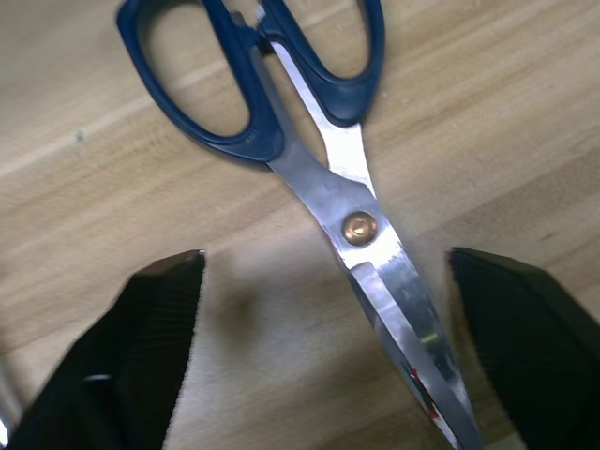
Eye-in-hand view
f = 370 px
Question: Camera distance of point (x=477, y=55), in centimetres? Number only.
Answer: 11.9

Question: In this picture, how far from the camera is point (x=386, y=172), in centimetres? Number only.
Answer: 11.6

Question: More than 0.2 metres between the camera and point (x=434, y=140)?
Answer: no

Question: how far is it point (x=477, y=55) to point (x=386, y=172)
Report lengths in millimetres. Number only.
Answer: 50

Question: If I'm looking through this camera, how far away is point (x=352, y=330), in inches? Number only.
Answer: 4.4

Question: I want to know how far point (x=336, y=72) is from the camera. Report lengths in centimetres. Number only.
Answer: 12.3

